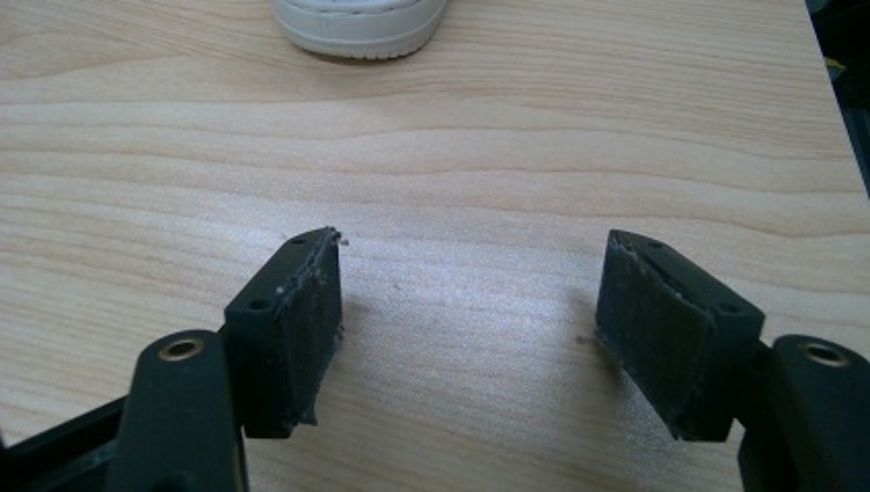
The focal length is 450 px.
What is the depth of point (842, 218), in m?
0.122
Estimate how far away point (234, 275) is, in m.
0.112
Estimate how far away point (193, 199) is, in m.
0.123
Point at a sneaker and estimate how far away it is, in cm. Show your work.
Position in the image: (376, 29)
Edge pixels: (284, 29), (433, 29)
Apparent size = 433 - 284 = 149 px
Real size: about 4.9 cm
Depth = focal length * real size / apparent size = 450 * 4.9 / 149 = 14.8 cm
